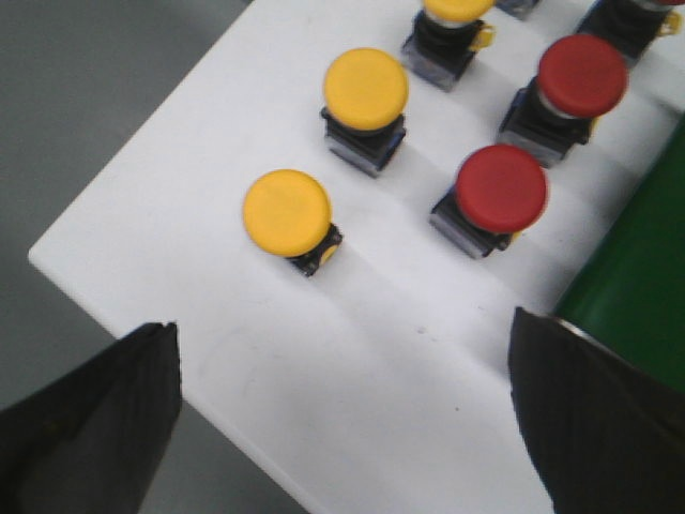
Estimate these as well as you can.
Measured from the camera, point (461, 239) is 272 millimeters away.
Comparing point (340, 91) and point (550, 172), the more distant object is point (550, 172).
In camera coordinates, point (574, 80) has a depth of 228 millimeters.
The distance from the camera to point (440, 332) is 281 millimeters.
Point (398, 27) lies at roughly 319 millimeters from the camera.
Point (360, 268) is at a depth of 290 millimeters.
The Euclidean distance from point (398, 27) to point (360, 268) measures 149 millimeters.
